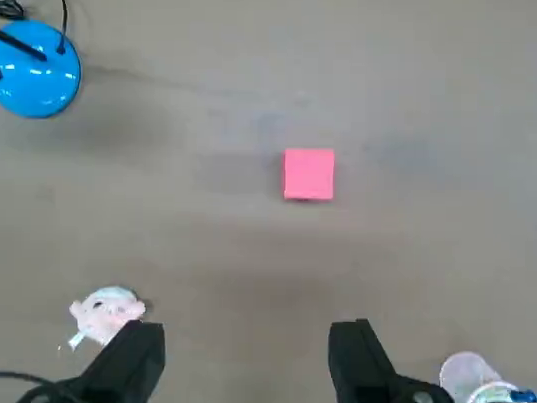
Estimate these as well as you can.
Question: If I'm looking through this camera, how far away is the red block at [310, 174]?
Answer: I'd estimate 478 mm.

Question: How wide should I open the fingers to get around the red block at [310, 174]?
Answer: 64 mm, roughly.

